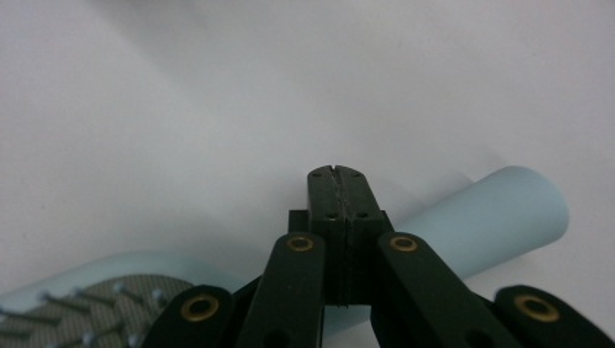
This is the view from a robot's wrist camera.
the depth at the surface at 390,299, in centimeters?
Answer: 6 centimeters.
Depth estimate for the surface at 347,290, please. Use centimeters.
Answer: 8 centimeters.
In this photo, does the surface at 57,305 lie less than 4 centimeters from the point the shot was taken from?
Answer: No.
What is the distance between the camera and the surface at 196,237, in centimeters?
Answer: 11 centimeters.
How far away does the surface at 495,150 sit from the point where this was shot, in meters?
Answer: 0.14 meters.
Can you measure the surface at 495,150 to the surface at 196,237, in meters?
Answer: 0.13 meters.
